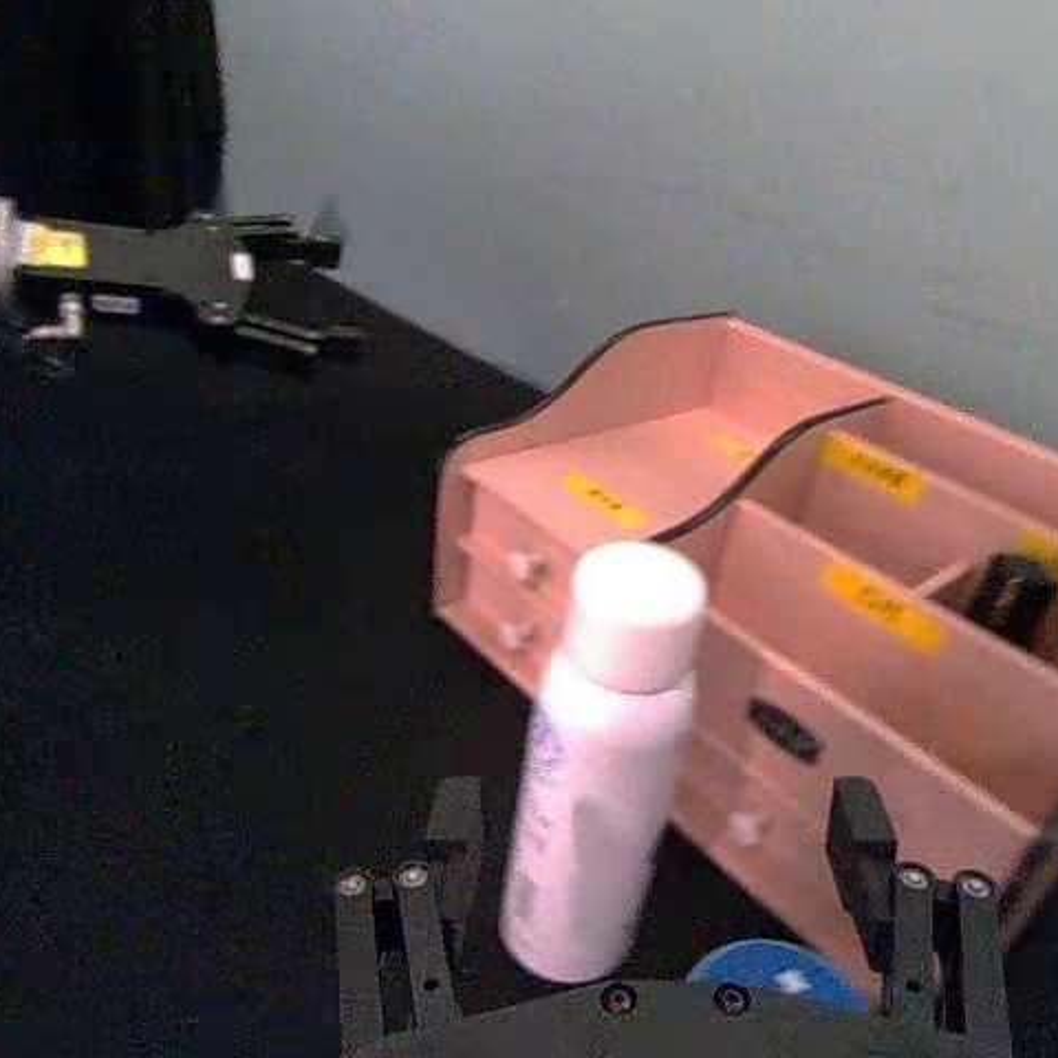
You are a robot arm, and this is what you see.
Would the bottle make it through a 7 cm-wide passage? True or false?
true
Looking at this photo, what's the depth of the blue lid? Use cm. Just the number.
23.1
